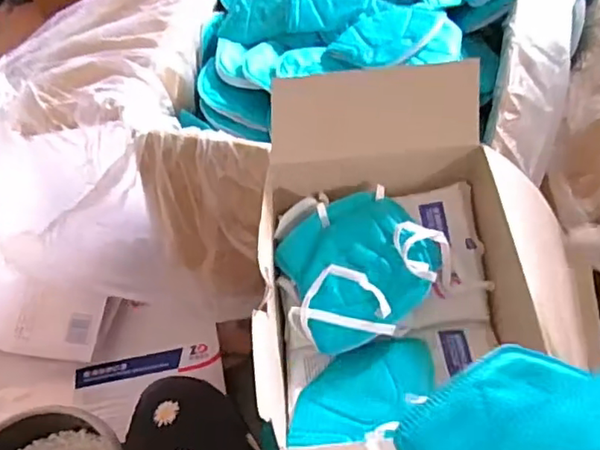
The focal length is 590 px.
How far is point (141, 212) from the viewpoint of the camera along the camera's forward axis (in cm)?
70.7

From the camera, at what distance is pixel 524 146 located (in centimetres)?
63.7

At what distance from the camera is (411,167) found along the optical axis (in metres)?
0.543

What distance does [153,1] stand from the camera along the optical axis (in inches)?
32.09

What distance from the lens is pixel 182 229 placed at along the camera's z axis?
0.703 m

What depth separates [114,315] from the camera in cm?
102.6

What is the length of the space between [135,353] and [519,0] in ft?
2.589

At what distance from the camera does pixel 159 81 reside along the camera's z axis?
0.727 metres

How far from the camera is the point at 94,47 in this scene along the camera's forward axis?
2.528ft

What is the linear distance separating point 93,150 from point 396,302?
0.416 meters

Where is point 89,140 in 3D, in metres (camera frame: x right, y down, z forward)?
(-0.235, -0.088, 0.704)

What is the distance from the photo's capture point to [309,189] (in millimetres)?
554

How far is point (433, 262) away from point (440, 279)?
0.061ft

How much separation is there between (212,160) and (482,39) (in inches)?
16.50

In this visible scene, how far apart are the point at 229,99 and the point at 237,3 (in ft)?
0.590

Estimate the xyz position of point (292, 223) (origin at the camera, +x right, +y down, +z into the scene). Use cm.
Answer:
(-0.5, 0.3, 52.6)

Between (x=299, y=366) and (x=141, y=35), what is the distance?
0.481 meters

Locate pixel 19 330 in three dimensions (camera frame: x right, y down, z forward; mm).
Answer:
(-483, 191, 1029)
